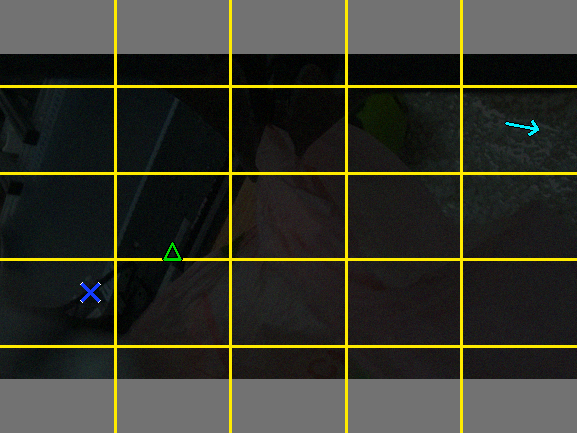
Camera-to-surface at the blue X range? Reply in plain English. Depth: 577 mm.
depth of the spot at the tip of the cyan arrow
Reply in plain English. It's 279 mm away.
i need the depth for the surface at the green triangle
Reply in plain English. Somewhere near 512 mm.
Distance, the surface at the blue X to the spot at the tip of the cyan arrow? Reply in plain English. Best guess: 530 mm.
